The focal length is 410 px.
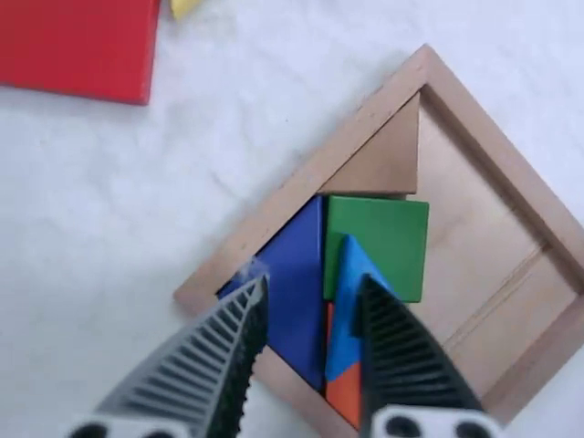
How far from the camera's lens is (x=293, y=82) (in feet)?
0.42

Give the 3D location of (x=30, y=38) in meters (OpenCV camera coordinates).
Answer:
(-0.071, -0.049, 0.117)

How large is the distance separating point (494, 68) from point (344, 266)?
0.08m

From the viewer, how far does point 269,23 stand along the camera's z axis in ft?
0.41

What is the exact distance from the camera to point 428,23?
13.1cm

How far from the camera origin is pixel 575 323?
0.474 feet

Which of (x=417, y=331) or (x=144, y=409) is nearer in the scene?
(x=144, y=409)

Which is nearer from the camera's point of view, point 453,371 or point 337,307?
point 453,371

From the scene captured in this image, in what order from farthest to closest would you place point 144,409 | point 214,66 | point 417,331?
1. point 214,66
2. point 417,331
3. point 144,409

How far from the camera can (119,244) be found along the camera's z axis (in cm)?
12.9

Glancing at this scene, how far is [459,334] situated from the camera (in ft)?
0.47

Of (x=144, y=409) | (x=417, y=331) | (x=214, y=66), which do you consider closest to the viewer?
(x=144, y=409)

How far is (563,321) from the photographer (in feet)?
0.48

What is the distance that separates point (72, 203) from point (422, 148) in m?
0.11

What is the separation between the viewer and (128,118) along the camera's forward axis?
0.408 ft

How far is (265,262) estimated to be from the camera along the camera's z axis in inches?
5.15

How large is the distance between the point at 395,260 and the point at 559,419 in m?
0.10

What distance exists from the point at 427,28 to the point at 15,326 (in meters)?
0.16

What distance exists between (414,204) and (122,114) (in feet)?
0.31

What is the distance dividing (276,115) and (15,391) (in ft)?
0.39

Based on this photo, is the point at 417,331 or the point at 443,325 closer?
the point at 417,331

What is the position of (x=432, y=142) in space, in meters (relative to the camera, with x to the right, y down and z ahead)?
(0.048, -0.023, 0.135)

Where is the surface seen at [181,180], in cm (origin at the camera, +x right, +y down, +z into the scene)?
(-3.2, -1.1, 13.0)
